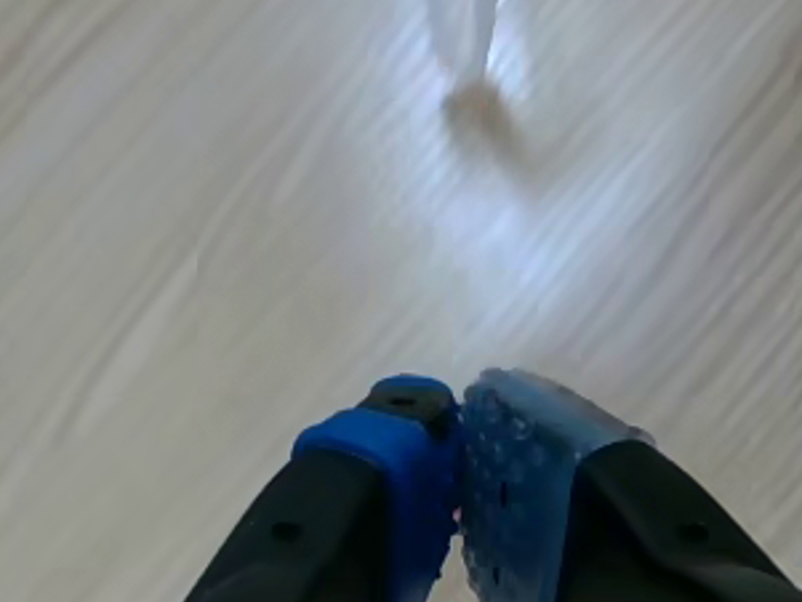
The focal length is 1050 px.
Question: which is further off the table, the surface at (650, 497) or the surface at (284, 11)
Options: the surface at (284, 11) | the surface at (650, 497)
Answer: the surface at (650, 497)

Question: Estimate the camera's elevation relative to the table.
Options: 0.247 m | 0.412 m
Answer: 0.247 m

